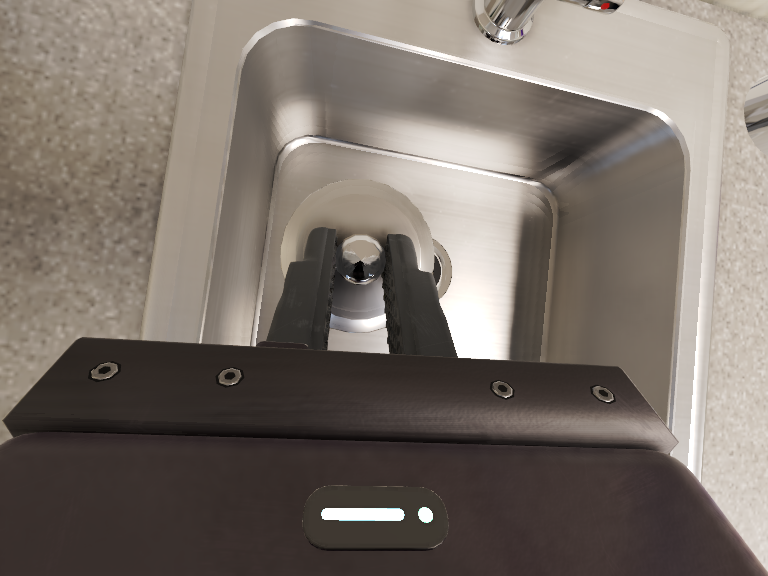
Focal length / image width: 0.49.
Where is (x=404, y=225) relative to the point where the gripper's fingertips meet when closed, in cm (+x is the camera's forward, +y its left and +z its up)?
(0.5, -1.9, 1.2)

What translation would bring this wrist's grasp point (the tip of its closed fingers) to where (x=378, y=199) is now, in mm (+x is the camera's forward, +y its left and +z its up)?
(2, -8, 23)

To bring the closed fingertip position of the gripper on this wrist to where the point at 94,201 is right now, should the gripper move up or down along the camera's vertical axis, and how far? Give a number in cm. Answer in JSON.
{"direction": "up", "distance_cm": 4.4}

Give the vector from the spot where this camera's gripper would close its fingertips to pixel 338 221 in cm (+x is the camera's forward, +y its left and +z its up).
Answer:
(0.1, 0.9, 1.3)

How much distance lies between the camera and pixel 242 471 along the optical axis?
0.054 metres

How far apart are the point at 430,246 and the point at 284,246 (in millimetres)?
63

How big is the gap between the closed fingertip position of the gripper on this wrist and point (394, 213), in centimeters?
2.3

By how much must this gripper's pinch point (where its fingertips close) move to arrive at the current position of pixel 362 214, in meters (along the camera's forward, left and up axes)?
(0.002, -0.001, 0.016)

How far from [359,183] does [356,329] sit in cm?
6.4

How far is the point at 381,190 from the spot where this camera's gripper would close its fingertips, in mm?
28

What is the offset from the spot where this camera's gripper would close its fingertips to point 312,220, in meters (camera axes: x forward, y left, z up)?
(0.001, 0.020, 0.013)

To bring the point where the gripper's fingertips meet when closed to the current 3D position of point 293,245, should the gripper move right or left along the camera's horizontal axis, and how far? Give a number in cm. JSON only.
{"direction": "left", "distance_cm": 2.8}

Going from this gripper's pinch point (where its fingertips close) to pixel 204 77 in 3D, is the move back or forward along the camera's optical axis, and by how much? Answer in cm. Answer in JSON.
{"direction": "forward", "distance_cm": 11.5}

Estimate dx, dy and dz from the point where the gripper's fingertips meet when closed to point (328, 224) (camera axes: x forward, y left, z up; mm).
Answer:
(1, 13, 12)

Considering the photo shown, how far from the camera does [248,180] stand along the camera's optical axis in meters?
0.345

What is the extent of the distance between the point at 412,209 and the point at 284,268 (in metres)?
0.061

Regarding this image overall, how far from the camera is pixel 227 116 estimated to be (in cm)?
28.0

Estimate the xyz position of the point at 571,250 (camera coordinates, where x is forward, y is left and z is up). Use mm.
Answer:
(490, -237, 47)

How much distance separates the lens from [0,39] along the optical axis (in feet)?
0.841

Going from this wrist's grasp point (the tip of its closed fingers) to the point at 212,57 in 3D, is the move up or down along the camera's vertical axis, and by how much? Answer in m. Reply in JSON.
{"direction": "up", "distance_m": 0.151}
